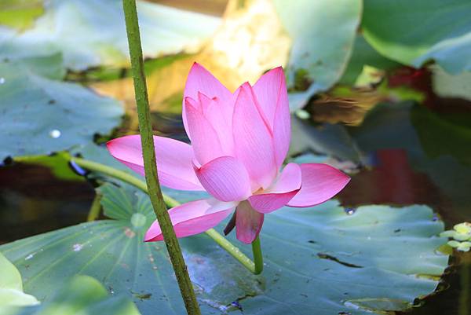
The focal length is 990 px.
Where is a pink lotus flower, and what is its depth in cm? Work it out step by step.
Pixel: (232, 157)
Endpoints: (107, 148), (348, 178)
Apparent size = sqrt((348 - 107)**2 + (178 - 148)**2) = 243 px
Physical size ~ 20.0 cm
Distance from the camera = focal length * physical size / apparent size = 990 * 20.0 / 243 = 81.5 cm
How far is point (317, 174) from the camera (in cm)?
82.3
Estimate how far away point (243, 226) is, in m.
0.822
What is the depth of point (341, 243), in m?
1.000
